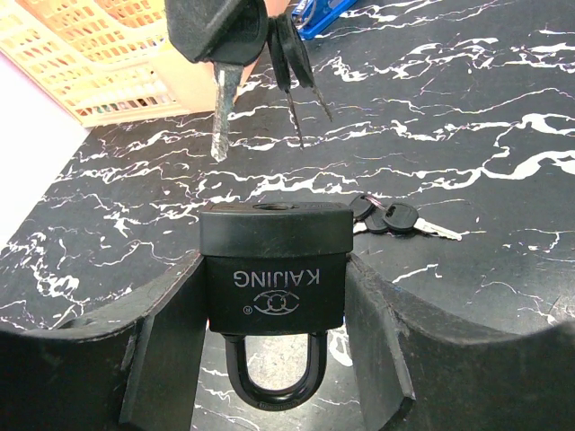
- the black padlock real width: 5 cm.
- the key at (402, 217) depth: 25 cm.
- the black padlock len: 9 cm.
